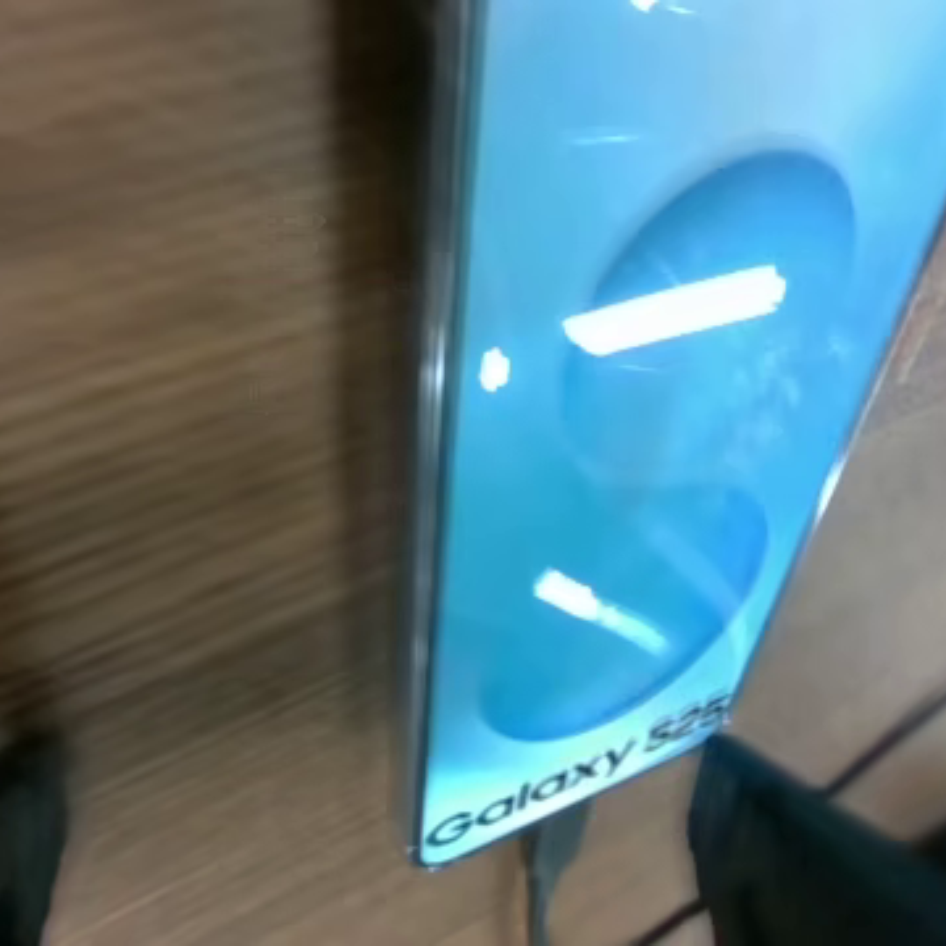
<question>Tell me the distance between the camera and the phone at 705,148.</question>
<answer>Approximately 7.5 cm</answer>
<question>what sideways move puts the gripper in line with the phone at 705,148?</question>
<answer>2.9 cm right</answer>
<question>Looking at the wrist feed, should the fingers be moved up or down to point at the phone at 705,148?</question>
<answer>Up</answer>
